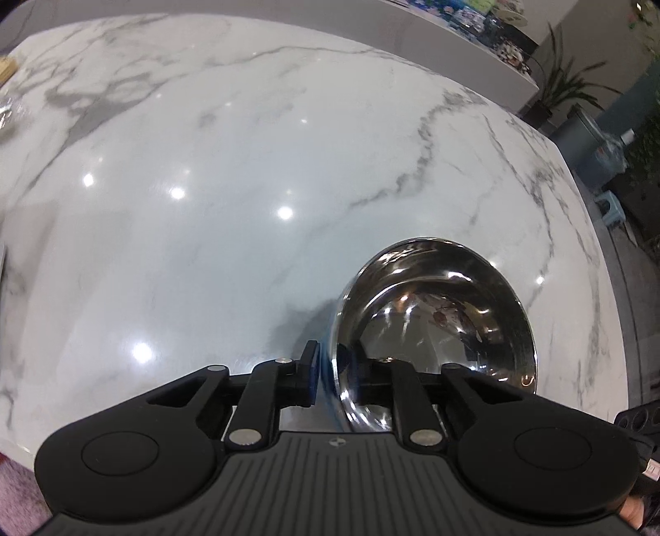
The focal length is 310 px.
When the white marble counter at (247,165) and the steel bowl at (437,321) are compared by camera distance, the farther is the white marble counter.
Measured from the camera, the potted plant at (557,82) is 106.9 centimetres away.
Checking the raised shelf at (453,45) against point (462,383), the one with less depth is point (462,383).
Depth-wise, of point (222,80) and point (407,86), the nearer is point (222,80).
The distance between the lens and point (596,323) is 30.7 centimetres.
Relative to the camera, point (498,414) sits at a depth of 6.3 centimetres.
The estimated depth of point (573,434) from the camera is 4.8 centimetres.
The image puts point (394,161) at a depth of 27.5 centimetres.
